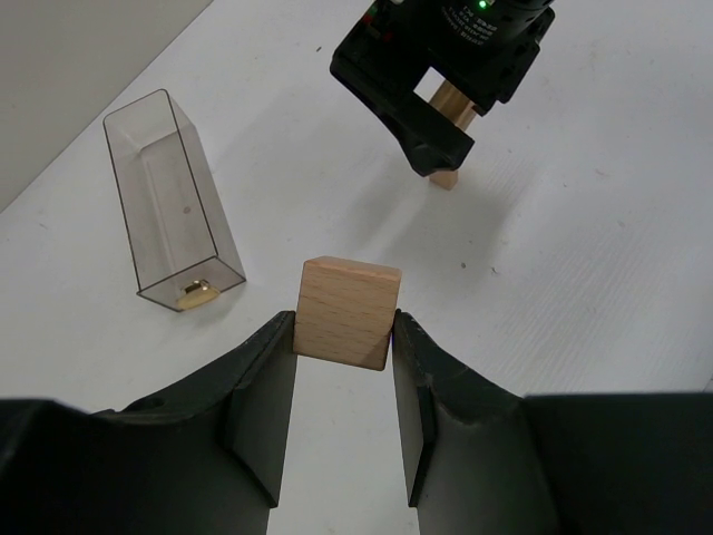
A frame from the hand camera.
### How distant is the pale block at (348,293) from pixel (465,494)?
7.7 cm

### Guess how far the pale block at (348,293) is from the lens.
13.1 cm

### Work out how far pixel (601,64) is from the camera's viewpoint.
44.6 cm

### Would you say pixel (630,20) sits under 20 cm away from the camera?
no

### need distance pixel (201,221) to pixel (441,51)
32.1 cm

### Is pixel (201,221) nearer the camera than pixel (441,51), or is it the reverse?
pixel (441,51)

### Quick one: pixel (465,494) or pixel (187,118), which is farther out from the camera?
pixel (187,118)

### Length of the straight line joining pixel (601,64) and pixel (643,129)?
8.8 cm

